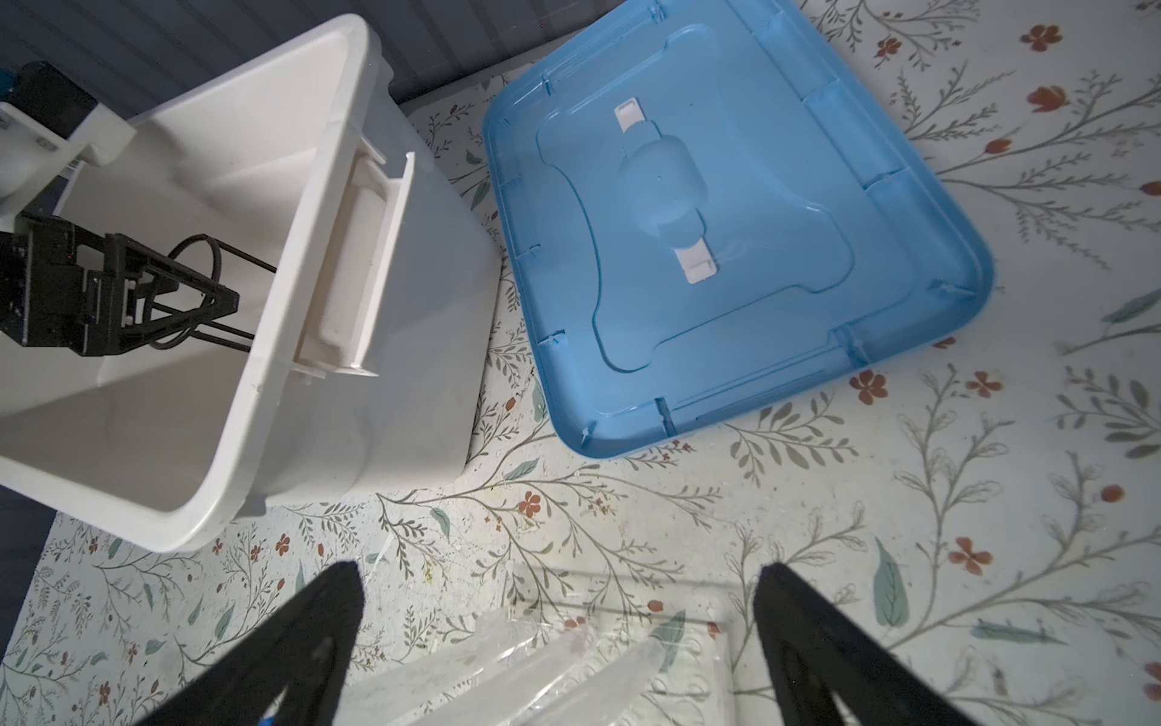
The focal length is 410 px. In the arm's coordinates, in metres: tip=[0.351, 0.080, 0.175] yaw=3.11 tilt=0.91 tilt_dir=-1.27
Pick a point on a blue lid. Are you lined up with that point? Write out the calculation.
Blue lid: at (744, 245)
Spot straight below the gripper: (665, 548)
Gap right in the image ≈ 0.068 m
Gap up in the image ≈ 0.166 m
Image right, in the arm's axes = (cos(yaw), sin(yaw)) = (cos(3.11), sin(3.11)) = (-1.000, 0.032)
Image up, in the arm's axes = (-sin(yaw), cos(yaw)) = (-0.032, -1.000)
Move = gap right × image right + gap up × image up = 0.068 × (-1.000, 0.032) + 0.166 × (-0.032, -1.000) = (-0.073, -0.164) m
Target = tip + move = (0.351, 0.080) + (-0.073, -0.164) = (0.278, -0.084) m
Length of the move = √((-0.073)² + (-0.164)²) = 0.180 m
Lined up (within 0.02 m)? 0.180 ≥ 0.02, so no
